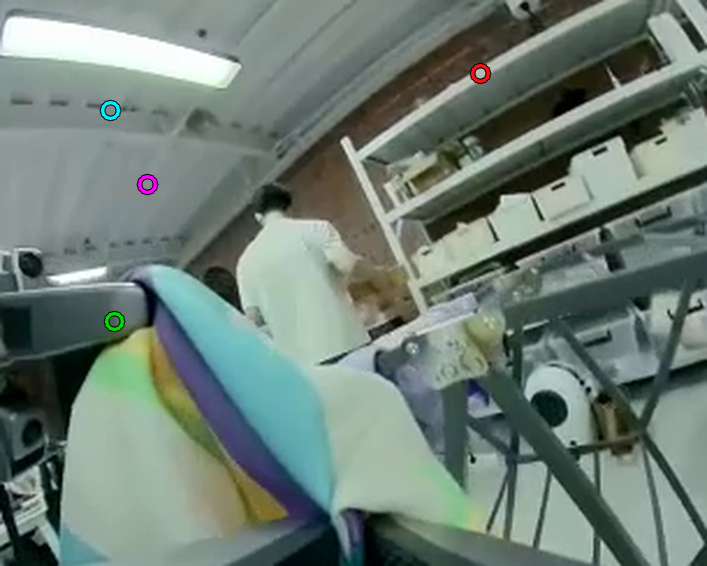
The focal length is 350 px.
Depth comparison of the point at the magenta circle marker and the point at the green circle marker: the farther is the point at the magenta circle marker.
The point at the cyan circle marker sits 1.99 meters from the camera.
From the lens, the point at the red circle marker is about 1.67 meters away.
